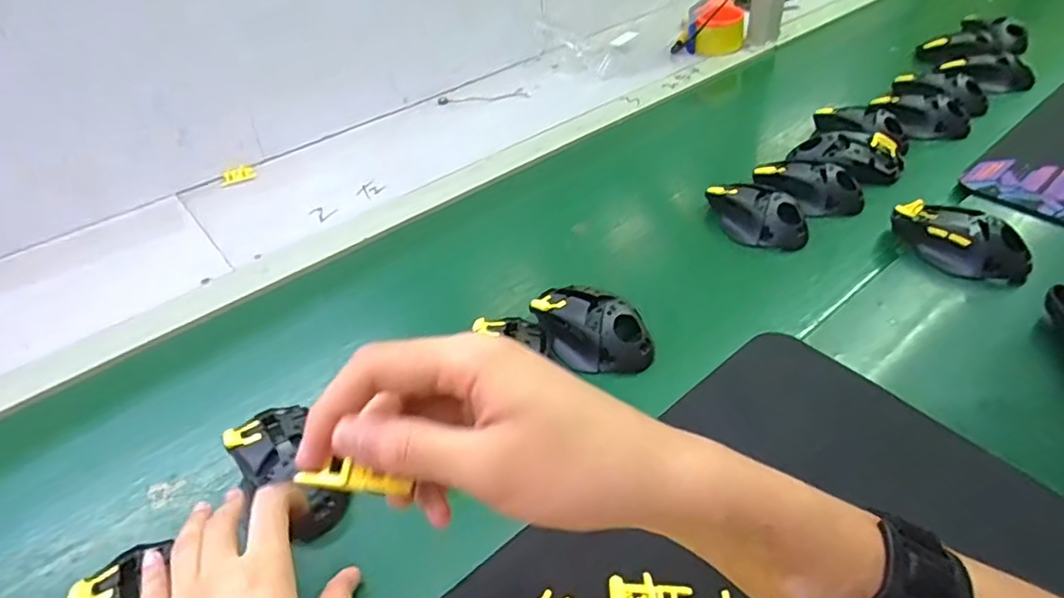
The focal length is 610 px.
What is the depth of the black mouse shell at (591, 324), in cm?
51.0
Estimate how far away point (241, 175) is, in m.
0.798
